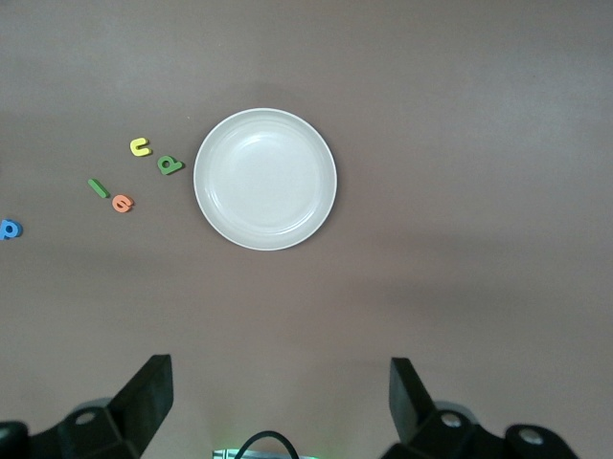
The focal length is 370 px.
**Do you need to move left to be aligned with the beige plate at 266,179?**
Yep

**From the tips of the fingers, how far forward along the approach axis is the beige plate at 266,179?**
38.4cm

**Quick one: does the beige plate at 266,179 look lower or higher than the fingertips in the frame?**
Higher

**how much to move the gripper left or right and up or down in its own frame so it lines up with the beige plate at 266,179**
Left: 4.6cm / up: 9.1cm

